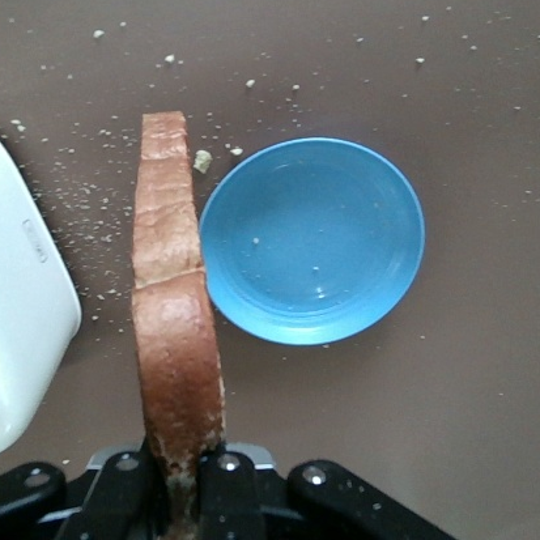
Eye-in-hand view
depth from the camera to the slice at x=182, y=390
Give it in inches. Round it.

4 in.

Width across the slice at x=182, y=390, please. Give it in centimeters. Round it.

I'd put it at 2 cm.

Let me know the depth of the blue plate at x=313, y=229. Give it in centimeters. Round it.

Close to 45 cm.

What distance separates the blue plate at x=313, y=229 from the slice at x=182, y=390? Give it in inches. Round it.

My estimate is 14 in.

